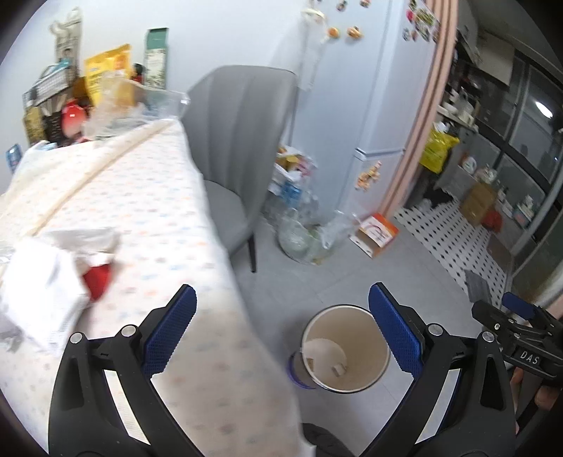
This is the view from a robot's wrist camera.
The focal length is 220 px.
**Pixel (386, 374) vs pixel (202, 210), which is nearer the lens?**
pixel (202, 210)

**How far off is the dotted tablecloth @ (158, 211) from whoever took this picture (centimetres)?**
25.4 centimeters

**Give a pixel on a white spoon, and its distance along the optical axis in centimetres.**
not in view

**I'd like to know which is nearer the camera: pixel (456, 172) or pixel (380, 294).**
pixel (380, 294)

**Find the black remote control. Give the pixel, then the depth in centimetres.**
no black remote control visible

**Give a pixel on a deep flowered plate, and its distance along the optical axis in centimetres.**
no deep flowered plate in this image

